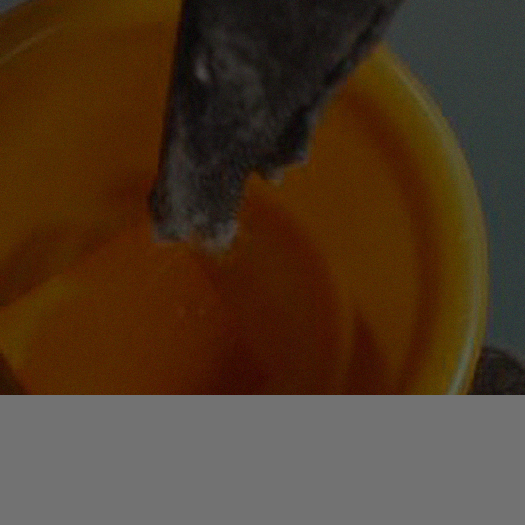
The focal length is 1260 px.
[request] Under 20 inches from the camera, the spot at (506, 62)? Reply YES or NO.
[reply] YES
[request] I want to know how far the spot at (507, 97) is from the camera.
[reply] Depth: 9.9 inches.
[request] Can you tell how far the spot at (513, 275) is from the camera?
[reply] 9.5 inches.
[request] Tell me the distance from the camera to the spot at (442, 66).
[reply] I'd estimate 9.9 inches.
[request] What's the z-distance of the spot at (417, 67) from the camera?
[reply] 9.9 inches, roughly.
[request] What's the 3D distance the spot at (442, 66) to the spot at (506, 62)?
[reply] The distance is about 0.5 inches.
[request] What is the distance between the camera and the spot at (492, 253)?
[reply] Roughly 9.5 inches from the viewpoint.
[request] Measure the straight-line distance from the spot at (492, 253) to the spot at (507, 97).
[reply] The distance is about 1.2 inches.
